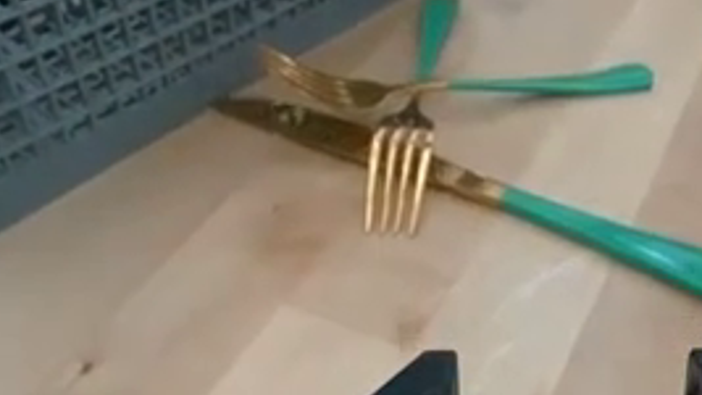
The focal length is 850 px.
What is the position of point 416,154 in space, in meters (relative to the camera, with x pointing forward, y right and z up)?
(0.323, 0.026, 0.016)

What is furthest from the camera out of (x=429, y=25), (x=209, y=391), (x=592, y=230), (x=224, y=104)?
(x=429, y=25)

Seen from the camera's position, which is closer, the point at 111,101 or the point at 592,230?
the point at 592,230

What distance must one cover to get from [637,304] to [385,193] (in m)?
0.101

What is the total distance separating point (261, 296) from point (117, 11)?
11.9 cm

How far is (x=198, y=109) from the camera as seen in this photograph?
1.197 feet

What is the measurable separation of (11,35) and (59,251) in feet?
0.237

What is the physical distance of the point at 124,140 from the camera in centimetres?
34.7

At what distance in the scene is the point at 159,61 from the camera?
0.350 meters

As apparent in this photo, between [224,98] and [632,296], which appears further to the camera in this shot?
[224,98]

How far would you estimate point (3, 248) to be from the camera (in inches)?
12.40

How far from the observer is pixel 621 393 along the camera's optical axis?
24.4 centimetres

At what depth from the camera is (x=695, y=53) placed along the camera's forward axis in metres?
0.377

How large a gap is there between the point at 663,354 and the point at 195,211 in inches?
6.77

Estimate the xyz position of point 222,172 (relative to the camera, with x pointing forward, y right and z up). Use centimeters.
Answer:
(33.7, -4.7, 0.9)

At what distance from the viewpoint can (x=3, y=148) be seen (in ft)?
1.016

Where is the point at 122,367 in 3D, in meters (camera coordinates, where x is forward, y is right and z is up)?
(0.269, -0.068, -0.052)

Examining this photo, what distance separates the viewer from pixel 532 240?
295 millimetres

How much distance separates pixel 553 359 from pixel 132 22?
0.199 m

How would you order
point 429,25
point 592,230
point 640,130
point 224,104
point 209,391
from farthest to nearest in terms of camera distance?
point 429,25
point 224,104
point 640,130
point 592,230
point 209,391

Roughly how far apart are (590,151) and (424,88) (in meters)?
0.074

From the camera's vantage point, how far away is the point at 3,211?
318 mm
